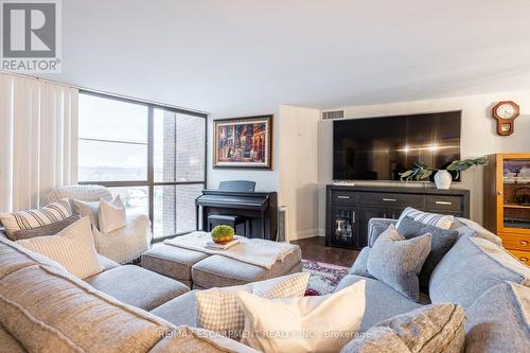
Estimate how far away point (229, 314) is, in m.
0.84
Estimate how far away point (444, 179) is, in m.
3.71
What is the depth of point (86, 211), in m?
2.84
